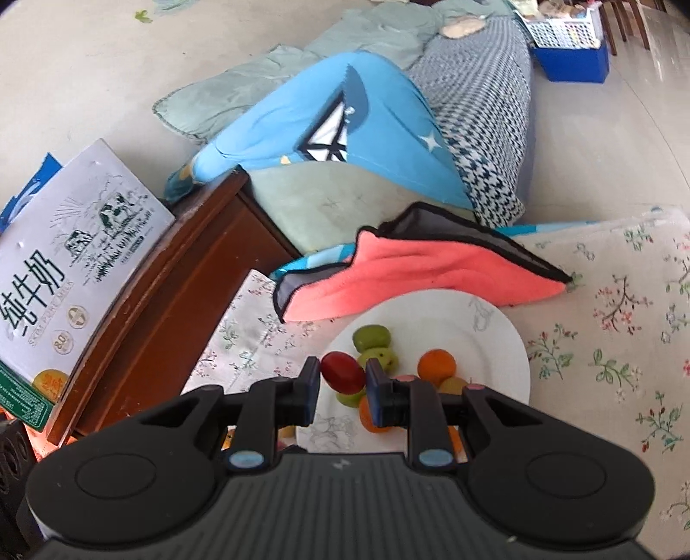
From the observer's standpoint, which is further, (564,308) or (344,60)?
(344,60)

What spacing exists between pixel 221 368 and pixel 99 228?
0.272 m

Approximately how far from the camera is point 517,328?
233 millimetres

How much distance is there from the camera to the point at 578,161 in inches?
28.79

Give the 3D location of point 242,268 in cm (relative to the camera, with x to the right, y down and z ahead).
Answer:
(-15.3, -3.4, 48.8)

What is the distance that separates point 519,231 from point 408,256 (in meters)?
0.126

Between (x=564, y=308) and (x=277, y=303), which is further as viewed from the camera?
(x=277, y=303)

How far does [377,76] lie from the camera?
265 millimetres

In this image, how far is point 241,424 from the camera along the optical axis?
2.71 inches

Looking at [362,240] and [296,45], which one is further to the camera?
[296,45]

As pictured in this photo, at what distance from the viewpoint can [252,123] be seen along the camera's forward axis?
37.1 cm

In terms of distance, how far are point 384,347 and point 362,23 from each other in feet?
4.260

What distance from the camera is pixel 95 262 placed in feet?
1.155

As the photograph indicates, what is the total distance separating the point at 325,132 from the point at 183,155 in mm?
587

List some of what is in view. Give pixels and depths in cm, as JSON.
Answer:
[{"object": "wooden cabinet", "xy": [172, 301], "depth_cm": 40.2}, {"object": "floral cloth", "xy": [612, 344], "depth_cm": 17.1}, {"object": "red grape tomato", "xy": [342, 372], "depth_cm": 13.0}, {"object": "white plate", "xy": [495, 344], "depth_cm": 22.3}, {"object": "blue blanket", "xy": [388, 112], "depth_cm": 28.5}, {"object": "milk carton box", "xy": [73, 267], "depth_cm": 32.3}]

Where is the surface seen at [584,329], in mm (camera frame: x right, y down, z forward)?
(188, 31, 193)

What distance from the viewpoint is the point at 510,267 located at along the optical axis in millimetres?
255

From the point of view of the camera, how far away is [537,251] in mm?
265
